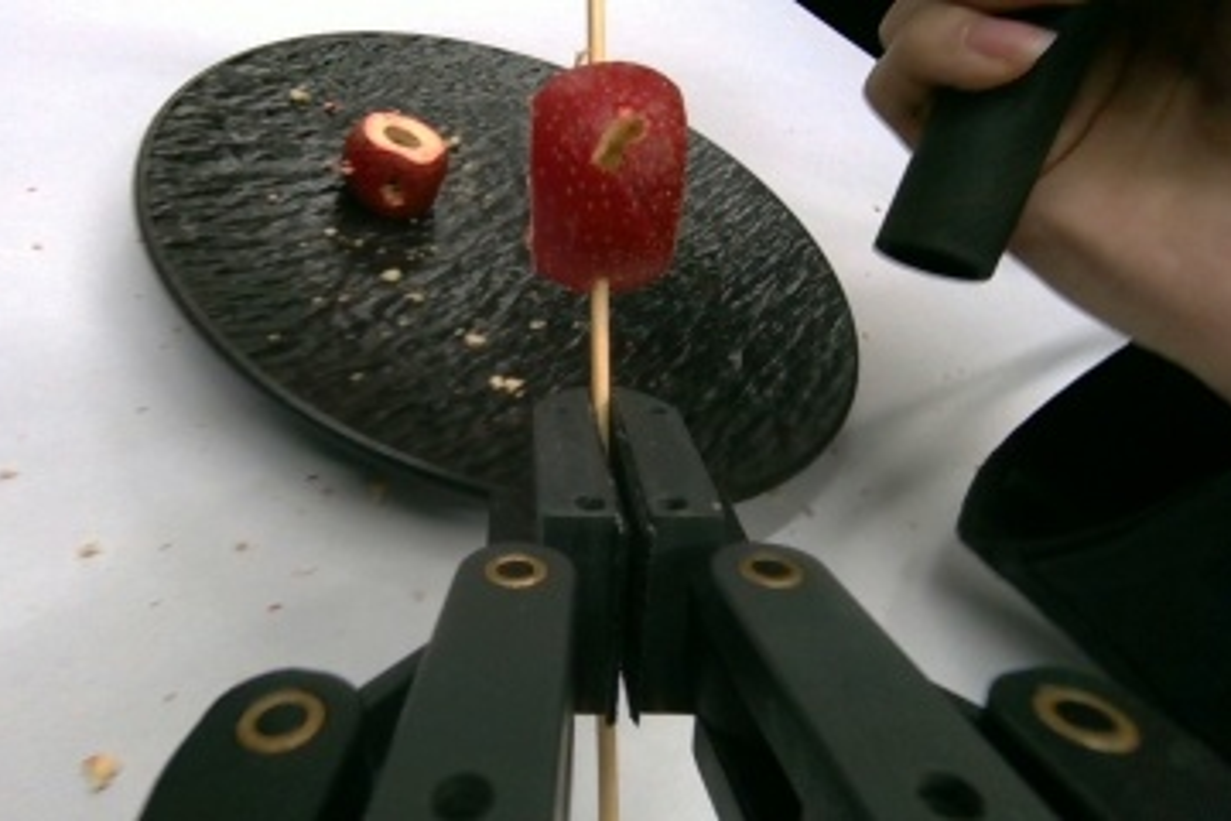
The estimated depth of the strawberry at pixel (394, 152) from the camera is 204 mm.
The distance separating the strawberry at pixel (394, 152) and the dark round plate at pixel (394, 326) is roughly 53 mm.
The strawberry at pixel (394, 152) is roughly 29 mm across.
